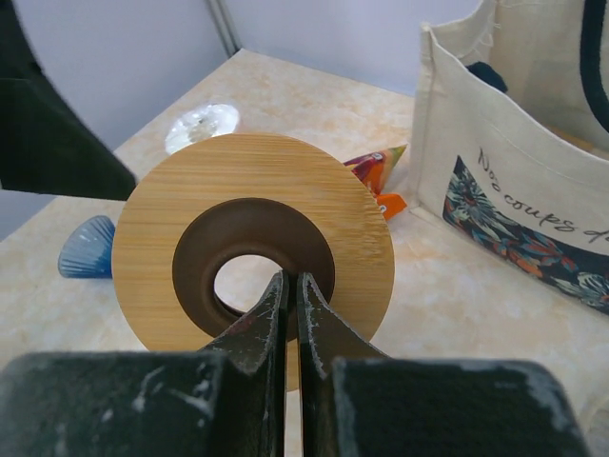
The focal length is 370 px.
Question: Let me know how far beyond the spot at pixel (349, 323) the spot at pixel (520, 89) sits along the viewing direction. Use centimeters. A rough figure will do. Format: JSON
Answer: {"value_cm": 21}

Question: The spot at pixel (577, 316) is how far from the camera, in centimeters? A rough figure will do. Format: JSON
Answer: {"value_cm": 37}

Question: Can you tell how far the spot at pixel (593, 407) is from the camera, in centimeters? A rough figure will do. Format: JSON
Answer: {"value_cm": 32}

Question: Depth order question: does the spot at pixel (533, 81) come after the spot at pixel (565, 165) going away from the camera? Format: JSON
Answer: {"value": true}

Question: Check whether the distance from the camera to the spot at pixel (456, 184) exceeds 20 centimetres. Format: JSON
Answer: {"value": true}

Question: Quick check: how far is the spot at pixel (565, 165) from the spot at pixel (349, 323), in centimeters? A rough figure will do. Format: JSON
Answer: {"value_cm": 15}

